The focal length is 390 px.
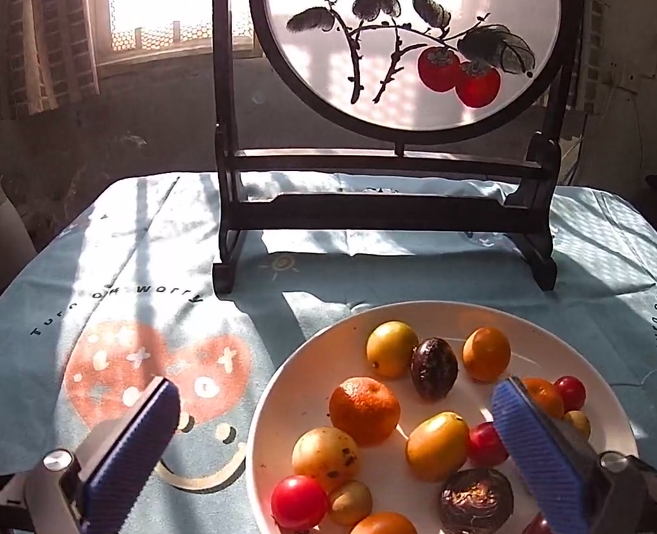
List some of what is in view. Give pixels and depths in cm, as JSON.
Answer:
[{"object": "mandarins", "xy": [363, 410], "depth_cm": 21.8}, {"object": "screen stand", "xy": [386, 197], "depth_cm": 39.8}, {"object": "tablecloth", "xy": [18, 374], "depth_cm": 23.9}]

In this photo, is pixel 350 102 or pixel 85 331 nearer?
pixel 85 331

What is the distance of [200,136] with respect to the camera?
0.95 m

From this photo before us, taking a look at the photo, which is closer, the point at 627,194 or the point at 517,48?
the point at 517,48

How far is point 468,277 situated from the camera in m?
0.39

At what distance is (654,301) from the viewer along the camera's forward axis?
0.33 metres

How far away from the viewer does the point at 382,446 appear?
0.756ft

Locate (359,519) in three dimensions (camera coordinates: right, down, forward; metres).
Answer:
(0.016, 0.135, 0.177)

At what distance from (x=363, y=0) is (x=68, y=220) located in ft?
2.72

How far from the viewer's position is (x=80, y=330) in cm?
28.7

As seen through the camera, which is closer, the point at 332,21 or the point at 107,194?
the point at 332,21

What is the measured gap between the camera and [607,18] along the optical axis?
0.72m

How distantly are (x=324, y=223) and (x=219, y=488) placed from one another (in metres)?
0.28

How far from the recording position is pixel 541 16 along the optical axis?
260mm

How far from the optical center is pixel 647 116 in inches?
33.89

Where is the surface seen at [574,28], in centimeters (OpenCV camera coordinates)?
(22.4, -21.9, 25.3)

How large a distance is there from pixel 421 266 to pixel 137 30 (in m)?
0.93

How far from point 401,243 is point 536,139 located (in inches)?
7.97
